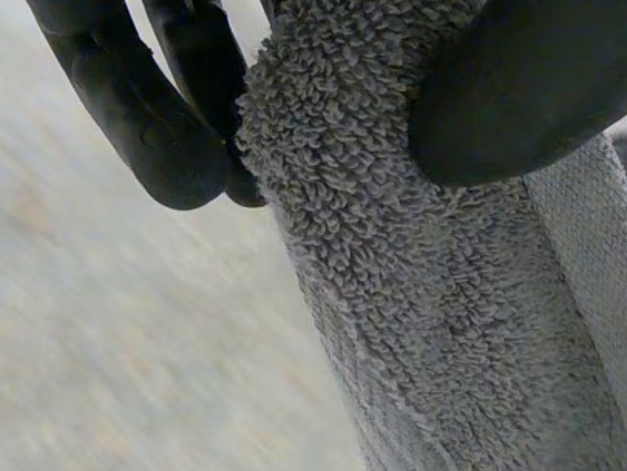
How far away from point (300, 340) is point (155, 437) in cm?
15.4

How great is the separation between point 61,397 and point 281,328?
0.652 feet

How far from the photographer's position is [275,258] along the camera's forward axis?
1.998ft

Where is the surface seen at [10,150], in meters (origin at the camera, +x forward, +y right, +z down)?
(0.562, -0.272, -0.077)

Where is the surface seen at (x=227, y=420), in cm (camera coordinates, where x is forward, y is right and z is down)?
(56.2, -7.6, 16.7)

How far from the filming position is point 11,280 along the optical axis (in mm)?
539

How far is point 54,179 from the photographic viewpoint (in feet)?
1.863

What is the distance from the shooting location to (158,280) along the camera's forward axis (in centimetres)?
57.3

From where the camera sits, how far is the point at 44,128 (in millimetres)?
575

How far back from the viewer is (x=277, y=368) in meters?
0.585

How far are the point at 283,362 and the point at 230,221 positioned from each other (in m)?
0.146

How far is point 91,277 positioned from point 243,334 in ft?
0.477

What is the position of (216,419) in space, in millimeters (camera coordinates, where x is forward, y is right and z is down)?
(560, -86, 165)

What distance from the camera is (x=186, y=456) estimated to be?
1.791 ft

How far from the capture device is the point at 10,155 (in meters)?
0.562

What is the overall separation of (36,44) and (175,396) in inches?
14.10

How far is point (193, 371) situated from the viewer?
56.3cm

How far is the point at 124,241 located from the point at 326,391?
237mm
